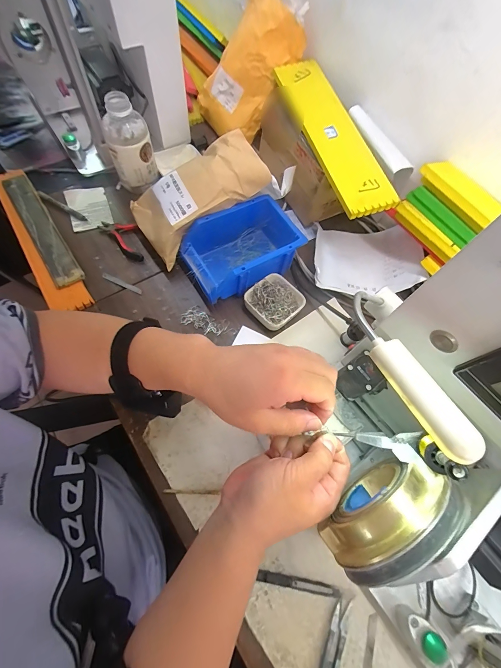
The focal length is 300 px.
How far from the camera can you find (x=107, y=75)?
569 mm

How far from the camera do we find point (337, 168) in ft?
1.539

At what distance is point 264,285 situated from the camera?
1.629 feet

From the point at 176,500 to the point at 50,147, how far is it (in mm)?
735

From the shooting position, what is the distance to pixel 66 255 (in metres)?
0.502

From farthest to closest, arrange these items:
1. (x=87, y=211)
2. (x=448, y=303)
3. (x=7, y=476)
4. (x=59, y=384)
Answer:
(x=87, y=211)
(x=59, y=384)
(x=7, y=476)
(x=448, y=303)

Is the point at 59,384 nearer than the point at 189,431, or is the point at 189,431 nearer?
the point at 59,384

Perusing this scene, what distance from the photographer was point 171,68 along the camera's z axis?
1.765 ft

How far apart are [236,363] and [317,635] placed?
33.6cm

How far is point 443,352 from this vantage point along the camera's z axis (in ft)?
0.806

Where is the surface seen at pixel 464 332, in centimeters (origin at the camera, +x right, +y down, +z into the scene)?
(15.9, -0.1, 22.0)

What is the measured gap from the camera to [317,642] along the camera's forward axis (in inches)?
13.22

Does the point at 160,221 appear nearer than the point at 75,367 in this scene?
No

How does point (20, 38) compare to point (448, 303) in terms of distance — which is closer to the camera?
point (448, 303)

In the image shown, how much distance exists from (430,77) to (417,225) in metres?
0.201

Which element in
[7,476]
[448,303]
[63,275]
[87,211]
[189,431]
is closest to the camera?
[448,303]

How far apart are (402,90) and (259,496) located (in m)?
0.599

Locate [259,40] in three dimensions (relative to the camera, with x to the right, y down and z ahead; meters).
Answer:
(0.017, -0.533, 0.538)

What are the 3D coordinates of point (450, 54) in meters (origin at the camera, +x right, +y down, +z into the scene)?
(0.264, -0.369, 0.391)

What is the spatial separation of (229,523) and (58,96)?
793 millimetres

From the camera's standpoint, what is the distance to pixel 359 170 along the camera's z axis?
0.463 m

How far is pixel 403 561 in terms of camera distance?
0.212 m

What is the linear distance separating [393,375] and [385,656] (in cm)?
37.3
